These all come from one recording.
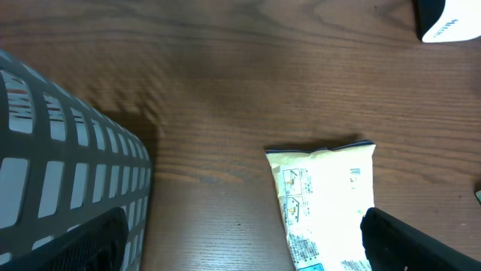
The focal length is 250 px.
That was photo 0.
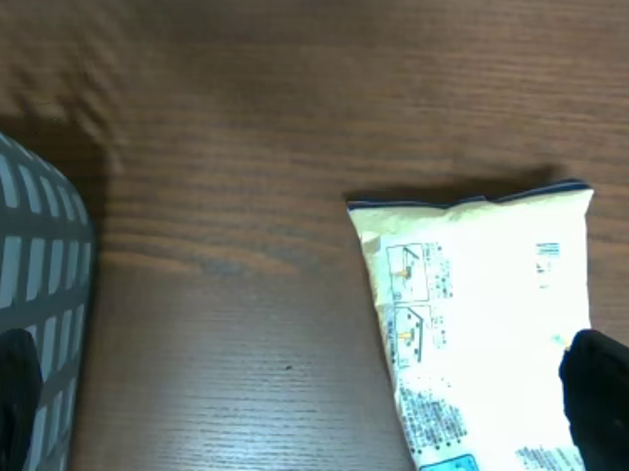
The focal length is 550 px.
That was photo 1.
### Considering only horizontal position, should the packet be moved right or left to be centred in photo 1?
left

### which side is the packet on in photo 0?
right

